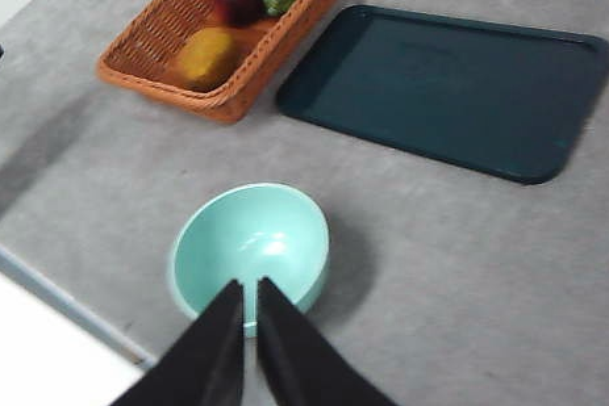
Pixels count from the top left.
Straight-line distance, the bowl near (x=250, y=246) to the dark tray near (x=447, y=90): 23cm.
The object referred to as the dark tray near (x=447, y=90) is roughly 27cm long.
